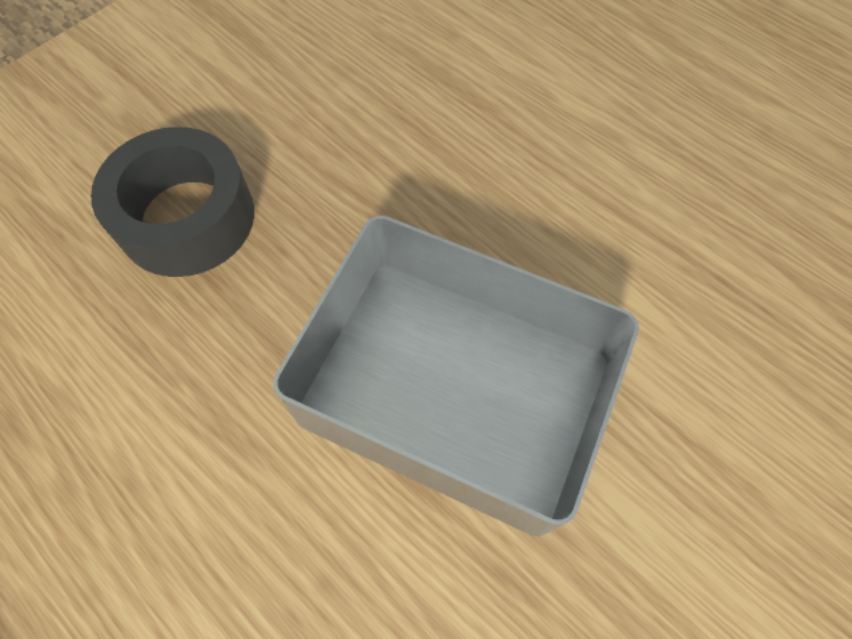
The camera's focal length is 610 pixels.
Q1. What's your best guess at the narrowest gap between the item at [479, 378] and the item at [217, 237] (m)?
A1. 0.111m

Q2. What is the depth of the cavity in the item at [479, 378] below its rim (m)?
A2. 0.069m

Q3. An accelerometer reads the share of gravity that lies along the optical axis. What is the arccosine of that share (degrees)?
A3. 25 deg

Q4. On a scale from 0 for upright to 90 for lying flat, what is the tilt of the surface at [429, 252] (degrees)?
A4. 0 deg

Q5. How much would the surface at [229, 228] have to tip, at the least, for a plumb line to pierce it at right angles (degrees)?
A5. 90 deg

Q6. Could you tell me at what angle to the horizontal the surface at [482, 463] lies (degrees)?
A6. 0 deg

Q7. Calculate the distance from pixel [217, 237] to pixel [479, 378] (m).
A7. 0.233m

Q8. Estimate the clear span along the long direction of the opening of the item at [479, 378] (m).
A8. 0.198m

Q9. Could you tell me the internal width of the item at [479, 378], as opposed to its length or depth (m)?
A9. 0.146m

